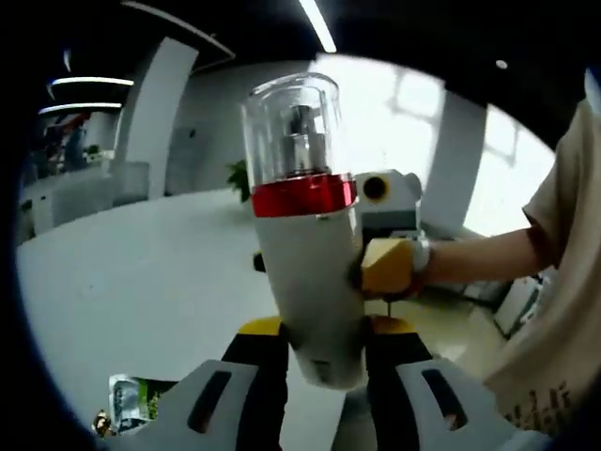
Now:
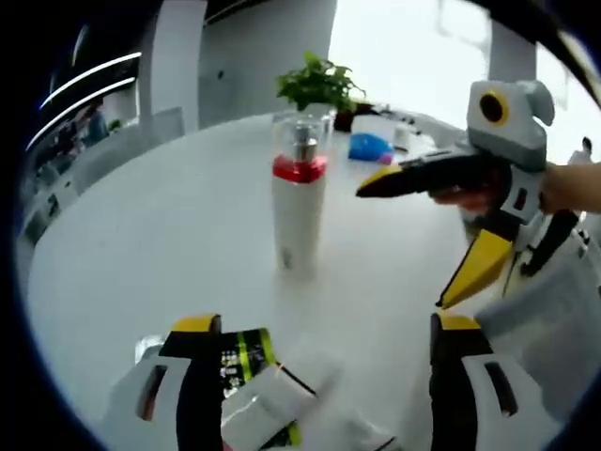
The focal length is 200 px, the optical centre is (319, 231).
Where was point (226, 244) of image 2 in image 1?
[168, 325]
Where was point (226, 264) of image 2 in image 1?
[168, 339]
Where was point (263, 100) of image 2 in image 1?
[225, 169]
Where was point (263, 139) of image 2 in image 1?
[209, 226]
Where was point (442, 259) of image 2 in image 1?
hidden
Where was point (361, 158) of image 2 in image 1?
hidden
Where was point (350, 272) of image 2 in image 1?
hidden
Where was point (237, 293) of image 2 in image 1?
[173, 358]
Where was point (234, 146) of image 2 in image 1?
[184, 230]
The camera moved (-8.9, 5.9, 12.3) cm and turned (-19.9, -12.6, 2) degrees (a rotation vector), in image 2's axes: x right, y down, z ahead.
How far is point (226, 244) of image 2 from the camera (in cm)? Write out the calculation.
Same point in image 1: (168, 325)
Lens distortion: too large to triangulate
Depth by eye ≈ 25.0 cm
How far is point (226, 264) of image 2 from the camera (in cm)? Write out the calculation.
Same point in image 1: (168, 339)
Lens distortion: too large to triangulate
Depth by eye ≈ 22.6 cm
